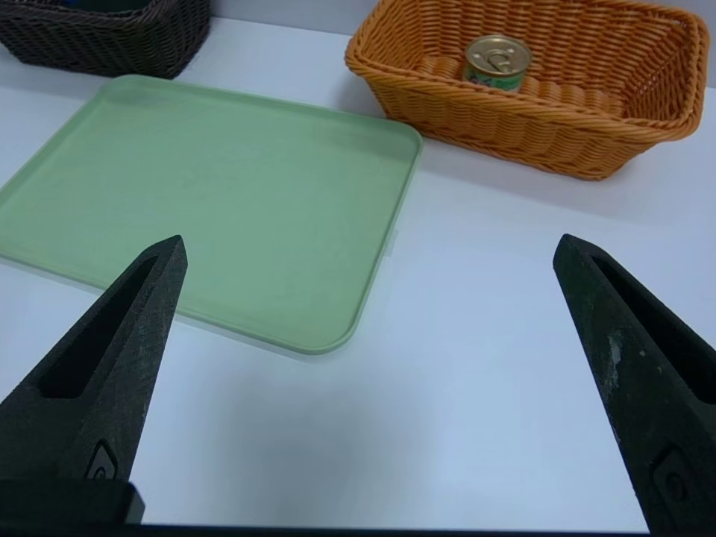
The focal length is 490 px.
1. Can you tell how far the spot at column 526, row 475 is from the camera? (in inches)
It's roughly 12.3in from the lens.
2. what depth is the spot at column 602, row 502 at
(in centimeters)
Somewhere near 30.4cm.
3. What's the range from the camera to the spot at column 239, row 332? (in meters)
0.371m.
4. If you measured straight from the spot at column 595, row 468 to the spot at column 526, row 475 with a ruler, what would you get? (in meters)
They're about 0.044m apart.
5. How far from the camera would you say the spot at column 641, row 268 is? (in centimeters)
About 40.1cm.
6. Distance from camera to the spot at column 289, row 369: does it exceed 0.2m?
Yes
